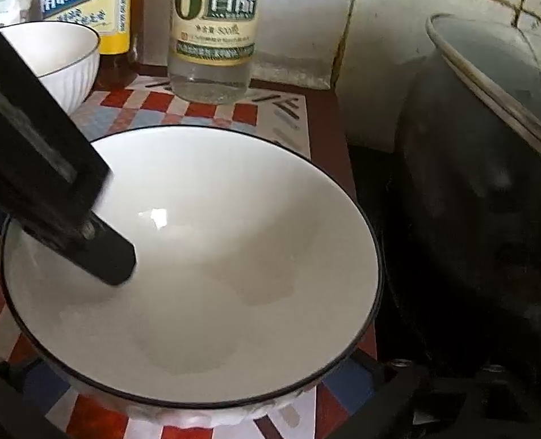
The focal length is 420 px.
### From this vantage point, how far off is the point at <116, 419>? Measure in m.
0.132 m

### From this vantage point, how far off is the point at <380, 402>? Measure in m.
0.077 m

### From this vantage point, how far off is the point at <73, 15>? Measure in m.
0.258 m

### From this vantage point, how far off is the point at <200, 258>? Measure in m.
0.155 m

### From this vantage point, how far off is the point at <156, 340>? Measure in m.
0.130 m

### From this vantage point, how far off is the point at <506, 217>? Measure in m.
0.154 m

